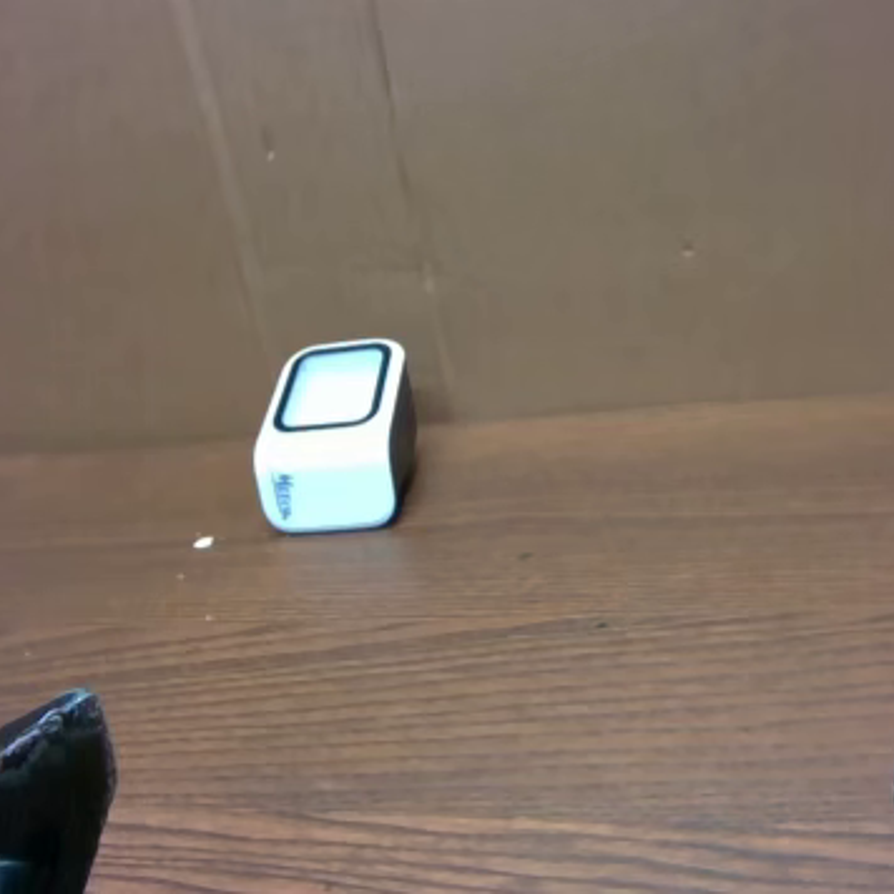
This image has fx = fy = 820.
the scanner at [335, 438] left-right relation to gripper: Left
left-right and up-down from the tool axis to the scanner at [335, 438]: Left 11 centimetres; down 14 centimetres
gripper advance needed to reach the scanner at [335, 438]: 39 centimetres
